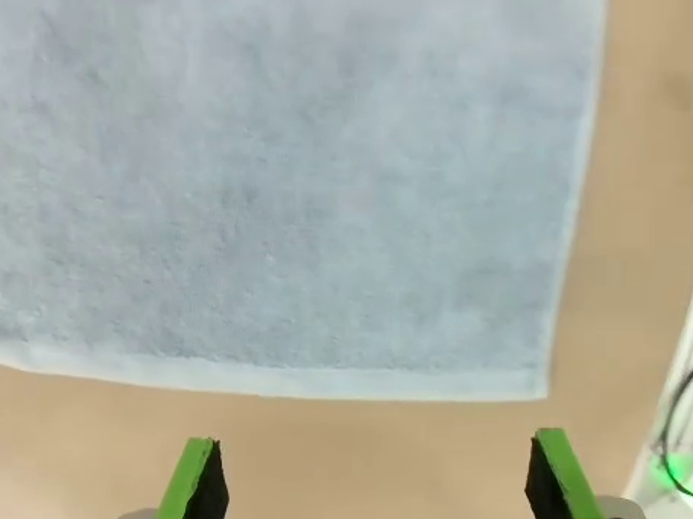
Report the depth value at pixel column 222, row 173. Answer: 257 mm
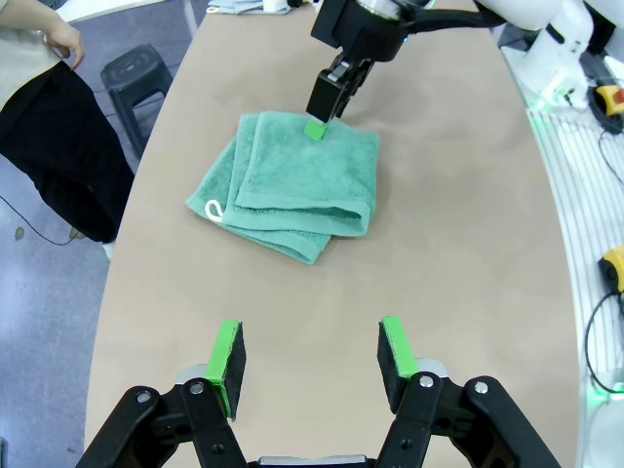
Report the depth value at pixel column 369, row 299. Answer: 375 mm
